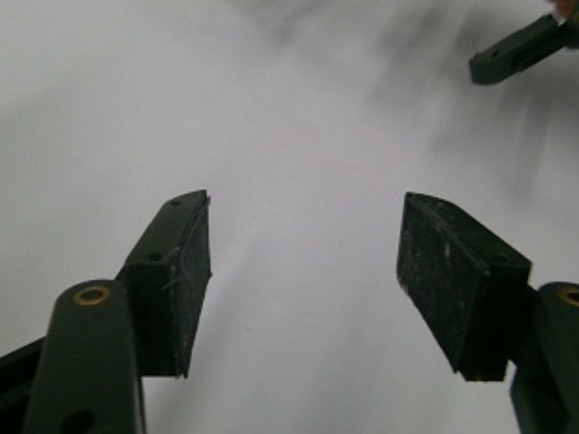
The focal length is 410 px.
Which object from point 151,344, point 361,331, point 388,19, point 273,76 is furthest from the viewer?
point 388,19

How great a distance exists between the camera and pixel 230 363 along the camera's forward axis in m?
0.16

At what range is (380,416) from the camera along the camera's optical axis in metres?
0.17

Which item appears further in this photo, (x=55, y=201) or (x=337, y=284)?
(x=337, y=284)

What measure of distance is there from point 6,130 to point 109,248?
0.232ft

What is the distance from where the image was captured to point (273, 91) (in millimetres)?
229

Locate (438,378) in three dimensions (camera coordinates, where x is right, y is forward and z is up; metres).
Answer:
(0.067, 0.187, -0.073)

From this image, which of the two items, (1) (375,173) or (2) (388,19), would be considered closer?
(1) (375,173)

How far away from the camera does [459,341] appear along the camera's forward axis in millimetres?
80

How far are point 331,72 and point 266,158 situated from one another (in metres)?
0.08

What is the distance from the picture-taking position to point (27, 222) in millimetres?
156

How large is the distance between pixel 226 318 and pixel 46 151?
0.350 ft

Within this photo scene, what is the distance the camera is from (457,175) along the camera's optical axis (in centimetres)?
24.7

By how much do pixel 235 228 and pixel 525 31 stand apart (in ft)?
0.60

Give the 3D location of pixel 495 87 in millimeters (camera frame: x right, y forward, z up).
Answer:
(145, 297, 92)

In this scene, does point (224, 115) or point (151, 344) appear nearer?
point (151, 344)

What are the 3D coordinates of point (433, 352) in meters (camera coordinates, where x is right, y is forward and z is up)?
(0.066, 0.191, -0.062)

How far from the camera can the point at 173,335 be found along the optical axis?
75 millimetres

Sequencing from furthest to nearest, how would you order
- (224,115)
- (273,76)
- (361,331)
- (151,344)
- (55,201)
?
(273,76)
(224,115)
(361,331)
(55,201)
(151,344)

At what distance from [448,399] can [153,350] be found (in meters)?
0.15

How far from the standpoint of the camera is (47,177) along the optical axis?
16.6 centimetres

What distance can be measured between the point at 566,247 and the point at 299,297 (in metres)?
0.17

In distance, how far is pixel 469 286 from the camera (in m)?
0.08
